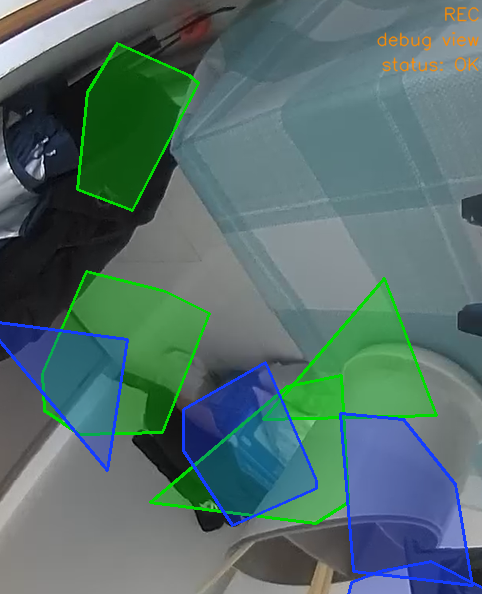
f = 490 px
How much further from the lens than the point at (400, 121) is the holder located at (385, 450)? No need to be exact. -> 7 centimeters
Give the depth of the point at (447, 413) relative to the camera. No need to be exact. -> 28 centimeters
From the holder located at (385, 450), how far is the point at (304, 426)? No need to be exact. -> 108 centimeters
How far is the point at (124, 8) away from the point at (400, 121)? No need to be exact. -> 17 centimeters
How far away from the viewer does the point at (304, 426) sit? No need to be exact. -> 131 centimeters
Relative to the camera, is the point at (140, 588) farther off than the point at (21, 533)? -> no
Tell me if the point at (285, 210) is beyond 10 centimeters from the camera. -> yes
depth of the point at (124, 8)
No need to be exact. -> 24 centimeters
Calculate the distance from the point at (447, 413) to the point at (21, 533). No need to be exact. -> 242 centimeters
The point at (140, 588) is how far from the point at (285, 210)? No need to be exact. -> 169 centimeters
